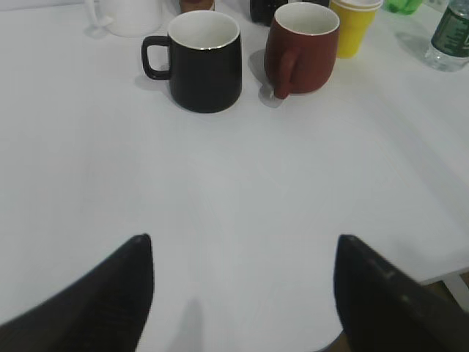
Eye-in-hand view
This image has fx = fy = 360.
1. In the wrist camera's image, what's the vertical gap between the cup at x=202, y=39 and the gripper's pointing direction?
A) up: 55 mm
B) down: 55 mm
A)
2. Along the tool's pointing axis, how far past the tip is the cup at x=202, y=39?
A) 368 mm
B) 78 mm
C) 170 mm
D) 797 mm
A)
3. how much do we shift the wrist sideways to center the fingers on the cup at x=202, y=39
A) left: 44 mm
B) right: 44 mm
A)
